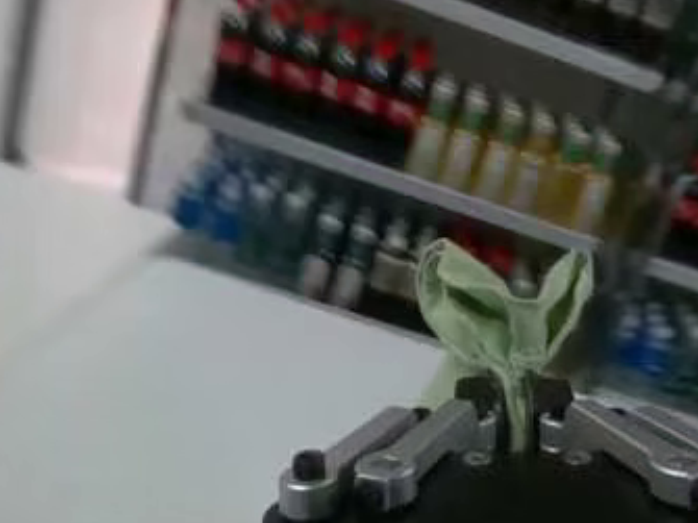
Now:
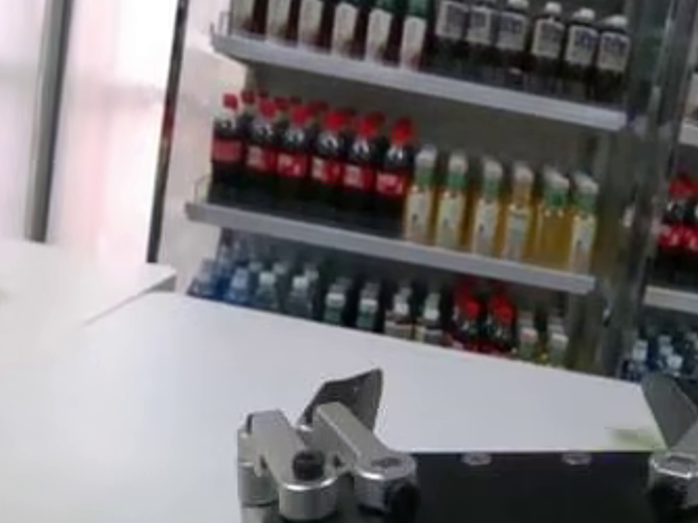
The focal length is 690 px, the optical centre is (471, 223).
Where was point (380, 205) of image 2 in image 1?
[388, 132]
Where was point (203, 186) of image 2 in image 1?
[202, 85]
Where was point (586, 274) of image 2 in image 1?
[591, 234]
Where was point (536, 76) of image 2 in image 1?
[574, 19]
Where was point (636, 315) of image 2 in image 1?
[632, 281]
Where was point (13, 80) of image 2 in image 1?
out of view
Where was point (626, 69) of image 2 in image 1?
[671, 28]
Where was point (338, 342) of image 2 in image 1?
[353, 343]
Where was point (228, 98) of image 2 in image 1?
out of view
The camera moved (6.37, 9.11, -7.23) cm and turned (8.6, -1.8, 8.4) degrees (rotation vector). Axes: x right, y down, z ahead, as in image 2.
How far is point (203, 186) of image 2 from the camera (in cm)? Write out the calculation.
Match in image 1: (202, 85)
Lens distortion: small
With the camera's turn undone = (202, 85) rotated by (-8.6, 1.8, -8.4) degrees = (221, 229)
Shift in y = 229 - 186 = 43 px
Pixels from centre = 229 - 223 = 6 px
Depth = (focal length · move down - pixels from centre · move ahead) / shift = (690 · 9.11 - 6 · (-7.23)) / 43 = (6285.9 - (-43.38)) / 43 = 6329.28 / 43 = 147.2 cm
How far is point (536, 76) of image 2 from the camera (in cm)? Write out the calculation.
Match in image 1: (574, 19)
Lens distortion: small
With the camera's turn undone = (574, 19) rotated by (-8.6, 1.8, -8.4) degrees = (570, 113)
Shift in y = 113 - 76 = 37 px
Pixels from centre = 113 - 223 = -110 px
Depth = (focal length · move down - pixels from centre · move ahead) / shift = (690 · 9.11 - (-110) · (-7.23)) / 37 = (6285.9 - 795.3) / 37 = 5490.6 / 37 = 148.4 cm
